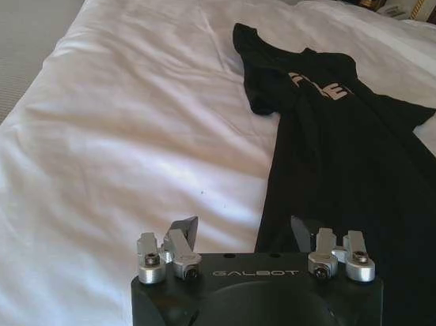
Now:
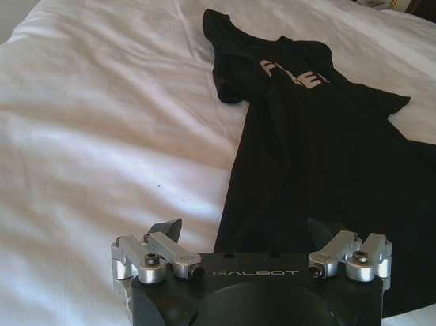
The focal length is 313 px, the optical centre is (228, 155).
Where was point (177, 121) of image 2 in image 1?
[214, 132]
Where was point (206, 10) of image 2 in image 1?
[236, 24]
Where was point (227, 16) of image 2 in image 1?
[254, 29]
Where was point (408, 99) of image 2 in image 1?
[434, 110]
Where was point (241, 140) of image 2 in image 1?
[275, 151]
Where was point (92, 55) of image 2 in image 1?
[133, 69]
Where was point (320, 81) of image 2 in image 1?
[346, 93]
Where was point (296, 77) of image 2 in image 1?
[322, 89]
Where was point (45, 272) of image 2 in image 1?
[109, 269]
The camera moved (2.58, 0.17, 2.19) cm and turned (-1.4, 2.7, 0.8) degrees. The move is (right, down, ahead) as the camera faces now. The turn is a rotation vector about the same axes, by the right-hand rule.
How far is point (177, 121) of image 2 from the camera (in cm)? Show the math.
Same point in image 1: (214, 132)
Lens distortion: small
Corrected for the turn = (214, 132) rotated by (1.4, -2.7, -0.8) degrees = (199, 125)
Shift in x = 199 - 177 = 22 px
Pixels from centre = 199 - 228 = -29 px
Depth = (focal length · move right - pixels from centre · move ahead) / shift = (313 · 2.58 - (-29) · 2.19) / 22 = (807.54 - (-63.51)) / 22 = 871.05 / 22 = 39.6 cm
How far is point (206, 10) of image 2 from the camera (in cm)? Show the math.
Same point in image 1: (236, 24)
Lens distortion: small
Corrected for the turn = (236, 24) rotated by (1.4, -2.7, -0.8) degrees = (219, 15)
Shift in x = 219 - 206 = 13 px
Pixels from centre = 219 - 228 = -9 px
Depth = (focal length · move right - pixels from centre · move ahead) / shift = (313 · 2.58 - (-9) · 2.19) / 13 = (807.54 - (-19.71)) / 13 = 827.25 / 13 = 63.6 cm
